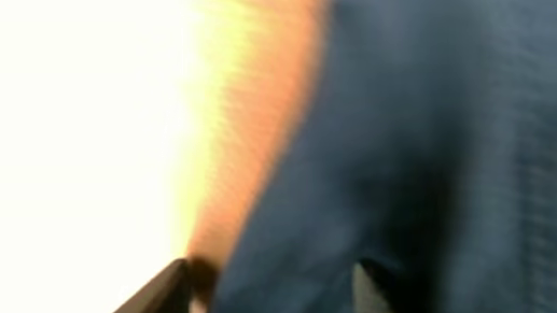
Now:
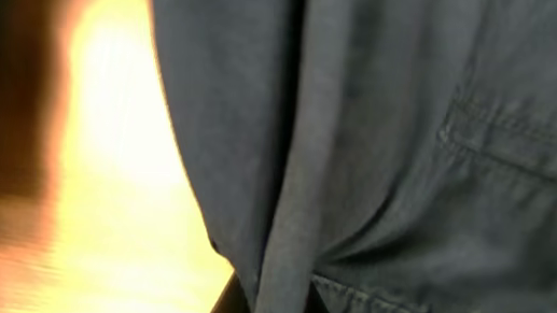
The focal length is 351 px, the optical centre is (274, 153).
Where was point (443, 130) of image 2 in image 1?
[495, 226]
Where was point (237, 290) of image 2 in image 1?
on the gripper
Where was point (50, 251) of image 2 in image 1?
out of view
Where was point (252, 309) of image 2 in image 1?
on the gripper
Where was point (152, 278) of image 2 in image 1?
out of view
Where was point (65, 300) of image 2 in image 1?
out of view
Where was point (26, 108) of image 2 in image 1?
out of view
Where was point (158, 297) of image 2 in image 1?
out of view
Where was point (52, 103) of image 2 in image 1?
out of view
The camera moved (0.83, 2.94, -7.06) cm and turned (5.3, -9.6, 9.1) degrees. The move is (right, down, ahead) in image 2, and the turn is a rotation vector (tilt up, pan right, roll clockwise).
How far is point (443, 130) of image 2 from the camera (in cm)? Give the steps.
In image 1: (495, 226)
Lens distortion: small
With the camera's turn undone = (495, 226) rotated by (-5.3, 9.6, -9.1) degrees = (607, 226)
Parallax in x = 607 - 443 = 164 px
Pixels from centre = 607 - 274 = 333 px
Depth = (focal length × move right - pixels from centre × move ahead) / parallax = (351 × 0.83 - 333 × (-7.06)) / 164 = (291.33 - (-2350.98)) / 164 = 2642.31 / 164 = 16.1 cm
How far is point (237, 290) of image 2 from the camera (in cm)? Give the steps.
In image 1: it moves with the camera, so can't triangulate
Estimated depth ≈ 7.4 cm
